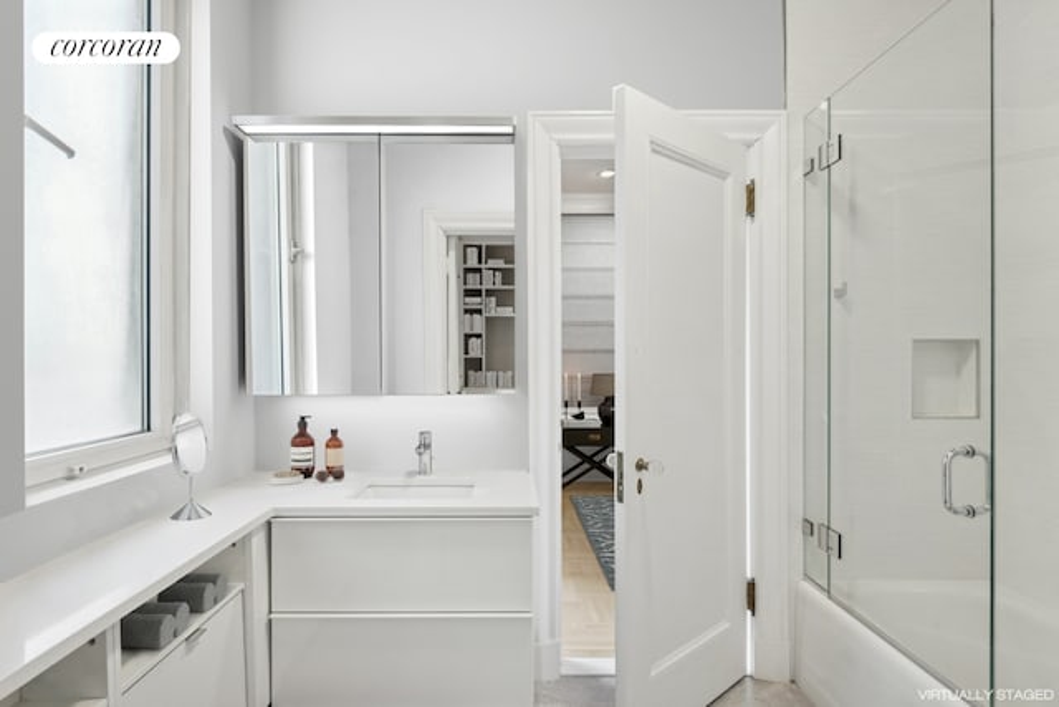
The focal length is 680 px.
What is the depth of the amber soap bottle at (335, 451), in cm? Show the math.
Endpoints: (333, 428), (335, 480)
True size ≈ 18.3 cm
Size in pixels = sqrt((335 - 333)^2 + (480 - 428)^2) = 52 px
Depth = focal length * true size / size in pixels = 680 * 18.3 / 52 = 239.3 cm
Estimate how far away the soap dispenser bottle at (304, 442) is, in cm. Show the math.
Endpoints: (303, 415), (303, 477)
True size ≈ 21.9 cm
Size in pixels = 477 - 415 = 62 px
Depth = focal length * true size / size in pixels = 680 * 21.9 / 62 = 240.2 cm
